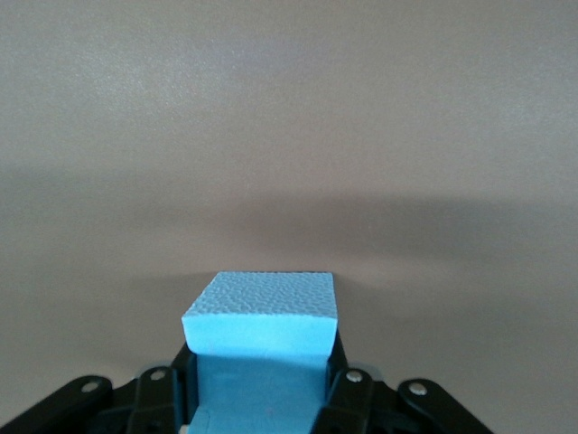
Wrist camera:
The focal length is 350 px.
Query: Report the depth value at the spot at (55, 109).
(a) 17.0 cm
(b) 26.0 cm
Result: (a) 17.0 cm
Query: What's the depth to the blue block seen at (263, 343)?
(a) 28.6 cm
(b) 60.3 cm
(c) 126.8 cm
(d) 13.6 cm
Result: (d) 13.6 cm
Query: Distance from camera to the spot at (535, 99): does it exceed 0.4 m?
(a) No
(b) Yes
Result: (a) No
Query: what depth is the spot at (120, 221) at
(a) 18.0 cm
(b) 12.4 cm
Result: (a) 18.0 cm
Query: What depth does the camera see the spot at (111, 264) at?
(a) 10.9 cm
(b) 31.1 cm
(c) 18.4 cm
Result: (c) 18.4 cm
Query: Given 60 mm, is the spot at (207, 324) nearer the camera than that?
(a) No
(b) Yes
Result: (a) No
